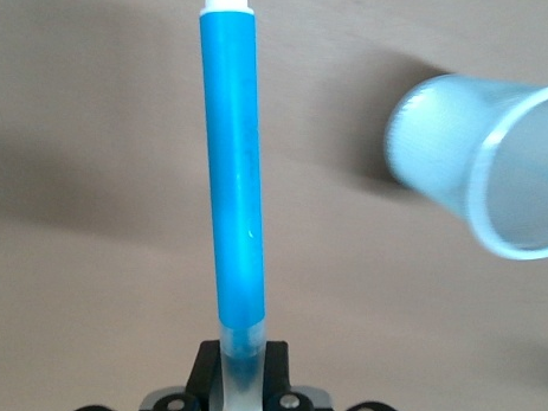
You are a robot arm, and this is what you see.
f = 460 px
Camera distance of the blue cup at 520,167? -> about 0.284m
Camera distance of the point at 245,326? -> about 0.144m
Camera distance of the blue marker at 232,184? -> about 0.130m
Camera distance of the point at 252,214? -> about 0.135m
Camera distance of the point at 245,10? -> about 0.120m
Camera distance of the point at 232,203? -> about 0.132m
